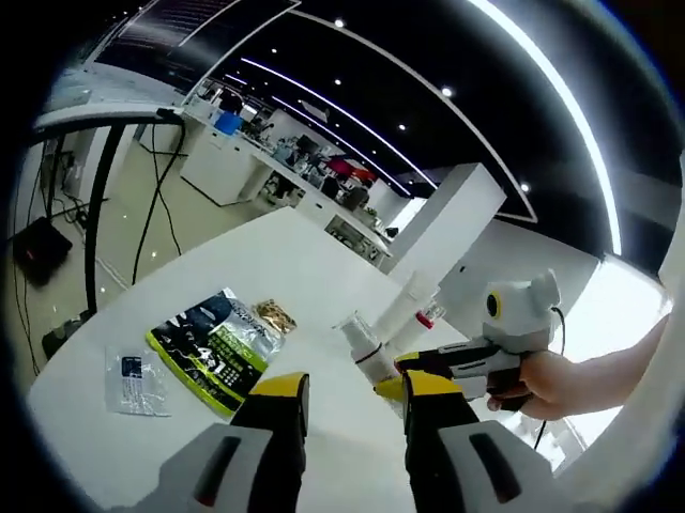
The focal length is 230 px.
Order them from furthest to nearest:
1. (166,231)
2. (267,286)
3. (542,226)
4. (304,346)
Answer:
(542,226), (166,231), (267,286), (304,346)

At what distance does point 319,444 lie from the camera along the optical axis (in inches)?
7.38

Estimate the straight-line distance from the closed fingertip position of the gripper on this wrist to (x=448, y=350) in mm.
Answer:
148

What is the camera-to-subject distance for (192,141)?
2.363 metres

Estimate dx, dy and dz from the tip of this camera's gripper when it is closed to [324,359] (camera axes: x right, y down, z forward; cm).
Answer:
(-4.0, 8.6, 20.1)

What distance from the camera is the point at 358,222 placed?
3.121m

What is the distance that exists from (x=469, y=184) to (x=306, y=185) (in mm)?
2148

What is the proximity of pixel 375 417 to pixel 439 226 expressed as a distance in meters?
2.781

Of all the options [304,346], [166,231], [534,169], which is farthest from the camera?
[534,169]

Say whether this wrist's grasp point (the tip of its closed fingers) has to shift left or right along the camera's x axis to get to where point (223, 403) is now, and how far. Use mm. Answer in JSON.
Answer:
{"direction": "left", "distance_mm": 118}

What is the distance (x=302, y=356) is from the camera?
0.978 ft

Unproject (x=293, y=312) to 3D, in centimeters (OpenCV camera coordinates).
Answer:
(-10.1, 7.2, 37.5)

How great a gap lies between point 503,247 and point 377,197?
120.38 inches

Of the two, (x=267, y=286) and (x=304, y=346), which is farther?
(x=267, y=286)

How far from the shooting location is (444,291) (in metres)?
3.627

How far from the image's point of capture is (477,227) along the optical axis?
2744 mm

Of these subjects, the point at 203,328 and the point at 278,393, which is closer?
the point at 278,393

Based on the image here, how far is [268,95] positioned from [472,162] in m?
5.394

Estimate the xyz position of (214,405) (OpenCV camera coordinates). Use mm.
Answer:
(-126, 123, 150)

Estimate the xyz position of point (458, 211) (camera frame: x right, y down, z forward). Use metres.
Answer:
(1.382, -0.778, 2.658)

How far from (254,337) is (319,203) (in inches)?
87.42

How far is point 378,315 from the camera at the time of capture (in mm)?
636

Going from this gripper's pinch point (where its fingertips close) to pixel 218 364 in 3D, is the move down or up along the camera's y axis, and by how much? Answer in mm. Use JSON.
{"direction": "down", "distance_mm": 48}

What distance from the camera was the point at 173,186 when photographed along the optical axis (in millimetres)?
1780

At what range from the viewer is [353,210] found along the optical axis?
4.216 meters

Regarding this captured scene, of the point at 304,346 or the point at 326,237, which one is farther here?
the point at 326,237

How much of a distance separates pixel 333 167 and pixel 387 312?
492.3cm
